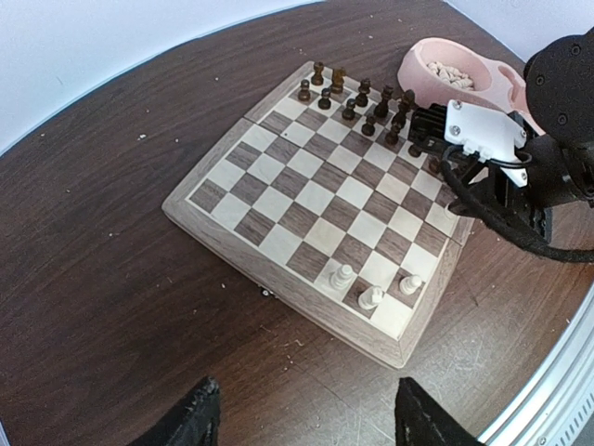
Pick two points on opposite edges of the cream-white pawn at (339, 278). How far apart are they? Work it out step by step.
Real size ≈ 2.4 cm
Edges: (332, 286), (351, 268)
Size in the image = √((351 − 332)² + (286 − 268)²) = 26 px
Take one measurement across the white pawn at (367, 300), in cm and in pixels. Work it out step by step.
Real size ≈ 2.3 cm
Edges: (360, 306), (380, 291)
Size in the image = √((380 − 360)² + (306 − 291)²) = 25 px
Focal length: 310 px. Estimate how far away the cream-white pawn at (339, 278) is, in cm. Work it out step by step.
Distance = focal length × real size / size in the image = 310 × 2.4 / 26 = 28.6 cm
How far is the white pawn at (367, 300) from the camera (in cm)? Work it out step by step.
Distance = focal length × real size / size in the image = 310 × 2.3 / 25 = 28.5 cm
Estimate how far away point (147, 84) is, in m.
0.411
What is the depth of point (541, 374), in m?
0.270
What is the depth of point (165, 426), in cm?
6.1
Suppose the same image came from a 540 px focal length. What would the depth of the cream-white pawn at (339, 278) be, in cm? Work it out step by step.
Distance = focal length × real size / size in the image = 540 × 2.4 / 26 = 49.8 cm
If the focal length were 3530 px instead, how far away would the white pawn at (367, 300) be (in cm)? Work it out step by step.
Distance = focal length × real size / size in the image = 3530 × 2.3 / 25 = 324.8 cm
